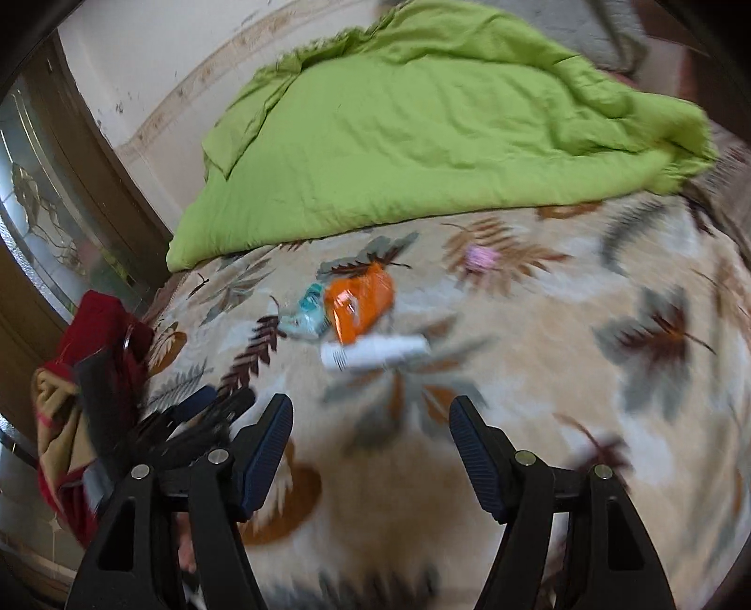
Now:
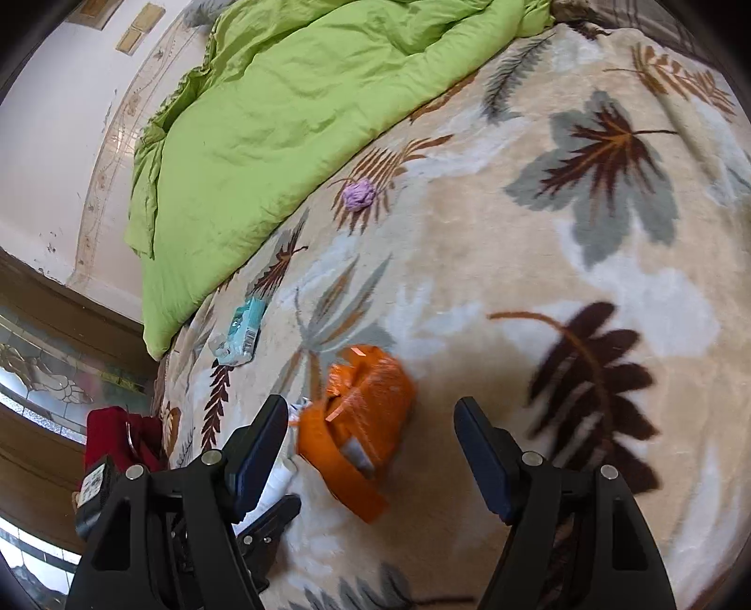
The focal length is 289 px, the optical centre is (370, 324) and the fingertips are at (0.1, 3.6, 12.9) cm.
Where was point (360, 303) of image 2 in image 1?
[456, 355]
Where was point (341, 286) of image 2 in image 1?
[441, 331]
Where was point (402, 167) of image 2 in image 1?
[529, 268]
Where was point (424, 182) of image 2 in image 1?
[543, 296]
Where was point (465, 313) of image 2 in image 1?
[540, 406]
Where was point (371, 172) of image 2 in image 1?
[491, 241]
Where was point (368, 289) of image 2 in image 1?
[467, 347]
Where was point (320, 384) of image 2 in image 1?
[400, 403]
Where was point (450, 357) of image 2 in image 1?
[522, 430]
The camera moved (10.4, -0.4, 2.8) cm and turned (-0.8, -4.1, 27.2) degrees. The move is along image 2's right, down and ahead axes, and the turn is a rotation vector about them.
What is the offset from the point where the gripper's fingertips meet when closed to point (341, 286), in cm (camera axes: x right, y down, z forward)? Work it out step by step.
Same point in image 1: (441, 331)
Lens distortion: small
With the camera's turn undone = (441, 331) rotated by (0.8, 4.1, -27.2) degrees = (457, 288)
Shift in x = 457 - 341 = 116 px
Pixels from centre = 457 - 370 = 87 px
Depth = (focal length * move right - pixels from centre * move ahead) / shift = (289 * 10.4 - 87 * 2.8) / 116 = (3005.6 - 243.6) / 116 = 2762 / 116 = 23.8 cm
Right of the camera = (x - centre x) * depth / focal length = (341 - 370) * 23.8 / 289 = -2.4 cm
Down from the camera = (y - centre y) * depth / focal length = (286 - 324) * 23.8 / 289 = -3.1 cm
From the fingertips = (right, down, depth) - fingertips = (-2.4, -3.1, 23.8) - (0.1, 3.6, 12.9) = (-2.5, -6.7, 10.9) cm
Would the fingertips close on that exact spot? no
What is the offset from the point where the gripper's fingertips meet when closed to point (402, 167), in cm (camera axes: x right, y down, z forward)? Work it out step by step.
Same point in image 1: (529, 268)
Lens distortion: too large to triangulate
Estimated depth ~ 23.4 cm
Right of the camera ~ 2.9 cm
Down from the camera ~ -14.3 cm
From the fingertips = (right, down, depth) - fingertips = (2.9, -14.3, 23.4) - (0.1, 3.6, 12.9) = (2.8, -17.9, 10.5) cm
Would the fingertips close on that exact spot? no
